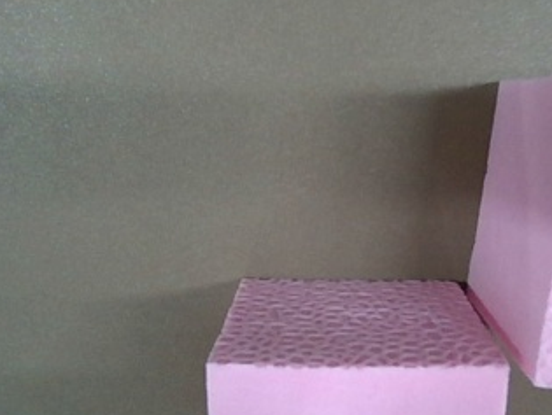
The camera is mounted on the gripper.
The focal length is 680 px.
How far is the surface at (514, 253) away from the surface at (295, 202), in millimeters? It comes to 62 mm.
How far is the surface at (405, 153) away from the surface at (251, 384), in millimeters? It comes to 80 mm.
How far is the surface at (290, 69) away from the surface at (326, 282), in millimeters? It comes to 57 mm.
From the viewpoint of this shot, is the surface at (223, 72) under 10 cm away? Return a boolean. false
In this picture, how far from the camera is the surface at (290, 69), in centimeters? 17.8 cm or so.
